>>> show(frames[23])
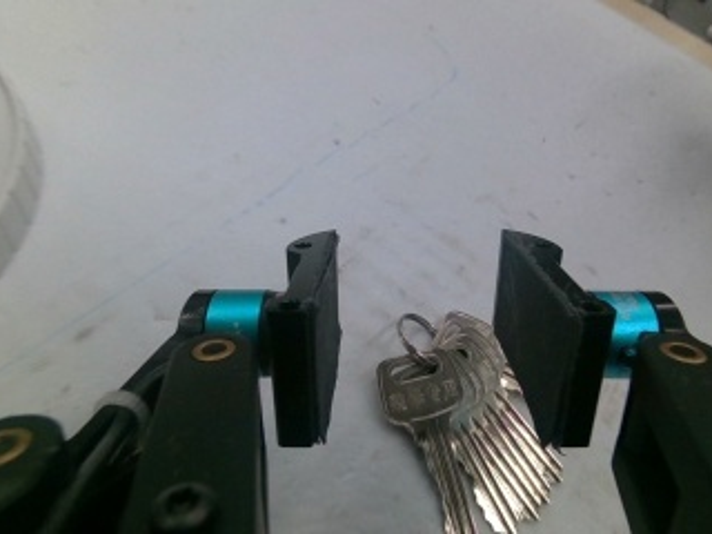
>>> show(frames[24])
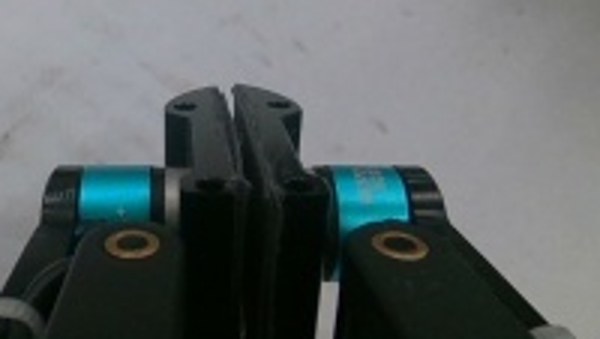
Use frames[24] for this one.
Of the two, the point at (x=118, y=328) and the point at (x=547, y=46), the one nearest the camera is the point at (x=118, y=328).
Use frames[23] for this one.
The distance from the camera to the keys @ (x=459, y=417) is 14.2 centimetres.
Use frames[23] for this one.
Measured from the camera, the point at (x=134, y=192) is 16.4 centimetres away.
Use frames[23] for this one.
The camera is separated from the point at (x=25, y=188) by 14.8 centimetres.
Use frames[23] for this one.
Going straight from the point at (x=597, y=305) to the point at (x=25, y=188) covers 15.8 centimetres.
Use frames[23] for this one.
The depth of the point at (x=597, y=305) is 7.4 centimetres.
